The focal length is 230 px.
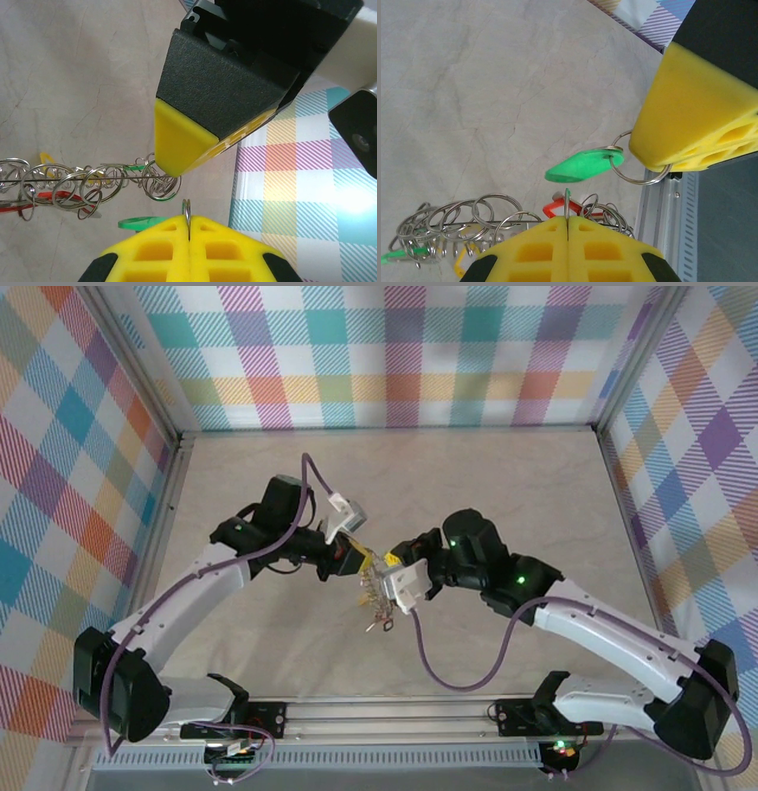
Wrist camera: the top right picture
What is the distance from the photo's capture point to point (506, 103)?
0.361m

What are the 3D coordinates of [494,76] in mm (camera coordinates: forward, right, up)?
(372, -116, 105)

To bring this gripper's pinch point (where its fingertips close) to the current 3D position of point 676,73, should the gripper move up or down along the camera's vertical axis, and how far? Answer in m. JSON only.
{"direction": "up", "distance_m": 0.057}

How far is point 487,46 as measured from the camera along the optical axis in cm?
39.4

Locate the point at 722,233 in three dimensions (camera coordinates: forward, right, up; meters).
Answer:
(0.434, 0.296, -0.173)

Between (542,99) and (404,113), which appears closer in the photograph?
(404,113)

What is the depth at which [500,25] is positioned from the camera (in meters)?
0.428

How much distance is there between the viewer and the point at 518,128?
35.1cm

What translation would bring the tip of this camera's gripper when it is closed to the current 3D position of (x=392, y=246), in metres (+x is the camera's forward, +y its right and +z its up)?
(0.134, -0.173, -0.069)

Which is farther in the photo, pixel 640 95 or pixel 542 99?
pixel 640 95

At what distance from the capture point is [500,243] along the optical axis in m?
0.069

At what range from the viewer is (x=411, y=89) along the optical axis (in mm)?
308

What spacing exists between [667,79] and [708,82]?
1.2cm

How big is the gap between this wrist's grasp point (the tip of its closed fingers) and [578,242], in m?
0.025

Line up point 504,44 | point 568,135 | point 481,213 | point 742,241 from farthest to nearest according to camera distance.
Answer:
1. point 742,241
2. point 504,44
3. point 568,135
4. point 481,213

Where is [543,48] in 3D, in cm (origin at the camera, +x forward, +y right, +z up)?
(44.7, -4.4, 18.0)

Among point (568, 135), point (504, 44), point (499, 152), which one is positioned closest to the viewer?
point (499, 152)

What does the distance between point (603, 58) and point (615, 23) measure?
0.159 m

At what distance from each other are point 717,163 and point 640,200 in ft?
1.016

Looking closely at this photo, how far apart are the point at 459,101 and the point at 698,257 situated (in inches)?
18.02

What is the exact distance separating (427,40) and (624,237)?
406 millimetres

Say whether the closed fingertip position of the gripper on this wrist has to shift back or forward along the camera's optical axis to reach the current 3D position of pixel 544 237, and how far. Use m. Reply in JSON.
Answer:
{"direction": "back", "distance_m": 0.020}

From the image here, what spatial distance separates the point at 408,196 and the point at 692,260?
1.404ft

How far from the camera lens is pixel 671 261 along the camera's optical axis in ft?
1.186

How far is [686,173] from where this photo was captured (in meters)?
0.464

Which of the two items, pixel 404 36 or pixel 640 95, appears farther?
pixel 640 95

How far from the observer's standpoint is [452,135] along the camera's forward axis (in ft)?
1.000
